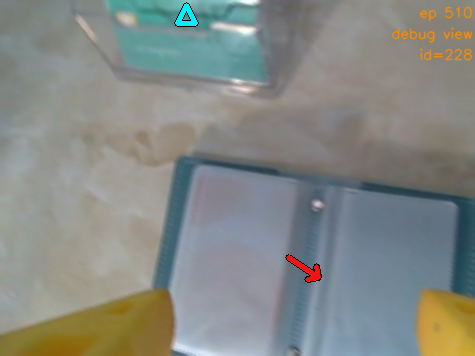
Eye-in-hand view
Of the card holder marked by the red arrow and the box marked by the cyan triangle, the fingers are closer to the card holder.
